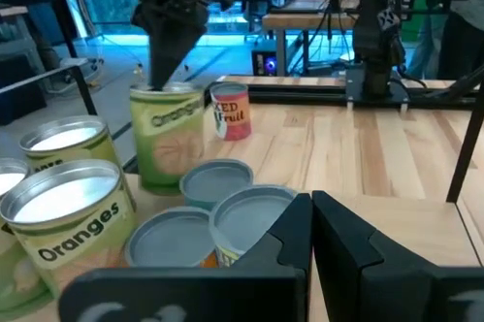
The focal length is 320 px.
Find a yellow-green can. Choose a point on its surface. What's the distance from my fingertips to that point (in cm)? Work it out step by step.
Where the fingertips would meet: pixel (309, 205), depth ~ 11.0 cm
Yellow-green can: pixel (168, 110), depth ~ 31.3 cm
Forward = object depth - fingertip depth = 31.3 - 11.0 = 20.3 cm
Right of the fingertips ~ -12.2 cm
Down from the fingertips ~ -5.9 cm
Distance = sqrt(forward**2 + right**2 + down**2) = sqrt(20.3**2 + (-12.2)**2 + (-5.9)**2) = 24.4 cm
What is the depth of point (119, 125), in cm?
251.0
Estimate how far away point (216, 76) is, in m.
3.217
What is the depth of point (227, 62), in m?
3.632
